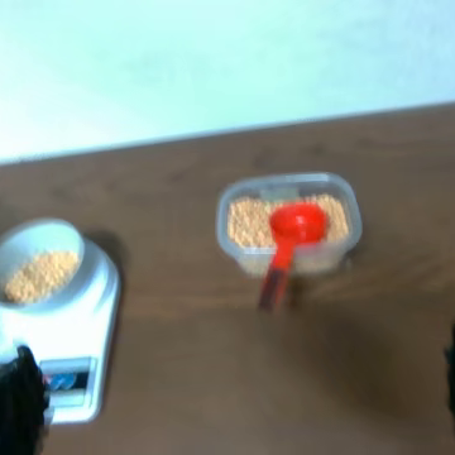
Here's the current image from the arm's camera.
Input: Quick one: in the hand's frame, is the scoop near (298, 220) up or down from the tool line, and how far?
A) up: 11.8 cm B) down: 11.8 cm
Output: B
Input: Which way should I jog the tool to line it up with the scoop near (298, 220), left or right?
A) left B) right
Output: B
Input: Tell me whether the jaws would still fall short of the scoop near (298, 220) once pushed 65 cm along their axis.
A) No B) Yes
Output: A
